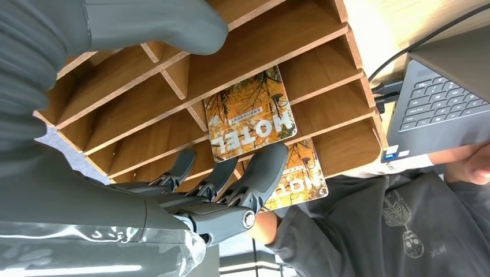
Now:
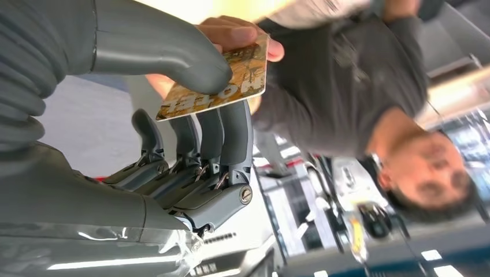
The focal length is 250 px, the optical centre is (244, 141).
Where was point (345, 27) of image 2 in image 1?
[400, 186]
